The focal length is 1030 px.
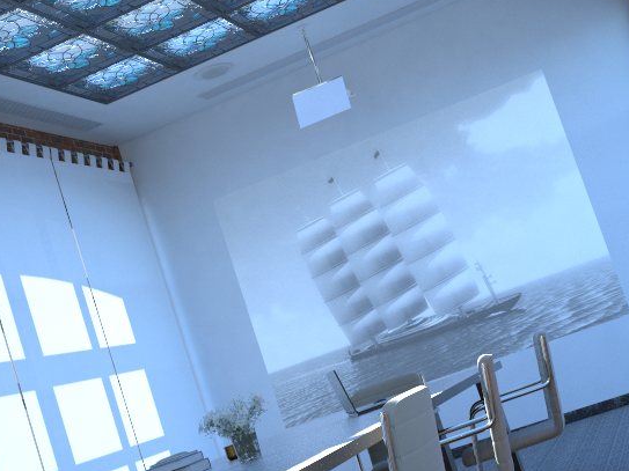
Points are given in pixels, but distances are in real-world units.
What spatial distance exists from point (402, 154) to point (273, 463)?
604 centimetres

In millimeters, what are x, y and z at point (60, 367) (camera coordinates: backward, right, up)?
(-8263, -1986, -1039)

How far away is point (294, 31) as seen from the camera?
8.96 metres

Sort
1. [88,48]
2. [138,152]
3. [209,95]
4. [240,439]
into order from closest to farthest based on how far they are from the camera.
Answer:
[240,439] → [88,48] → [209,95] → [138,152]

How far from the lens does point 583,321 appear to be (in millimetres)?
9051

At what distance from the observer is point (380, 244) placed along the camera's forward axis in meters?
9.71

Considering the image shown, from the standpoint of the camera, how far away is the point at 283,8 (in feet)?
27.5

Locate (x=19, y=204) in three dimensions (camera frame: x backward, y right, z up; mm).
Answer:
(-8545, -2384, 253)

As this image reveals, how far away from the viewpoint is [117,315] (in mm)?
9327

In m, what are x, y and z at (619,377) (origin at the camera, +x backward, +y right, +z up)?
(-8.93, 2.70, -1.27)

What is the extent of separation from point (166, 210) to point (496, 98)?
3.49 metres

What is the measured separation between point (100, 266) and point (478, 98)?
3.76 meters

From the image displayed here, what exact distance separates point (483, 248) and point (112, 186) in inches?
142

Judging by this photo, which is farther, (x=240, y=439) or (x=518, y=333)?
(x=518, y=333)

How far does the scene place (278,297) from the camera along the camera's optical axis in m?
10.0

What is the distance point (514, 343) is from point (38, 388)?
4116 mm

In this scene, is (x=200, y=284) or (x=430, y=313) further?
(x=200, y=284)

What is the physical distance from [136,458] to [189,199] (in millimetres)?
2767

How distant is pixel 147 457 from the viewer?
8939 mm

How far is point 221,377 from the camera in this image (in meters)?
10.2

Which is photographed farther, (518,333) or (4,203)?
(518,333)

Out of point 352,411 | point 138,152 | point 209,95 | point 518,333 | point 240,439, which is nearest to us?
point 240,439

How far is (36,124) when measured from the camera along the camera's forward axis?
9.25 metres
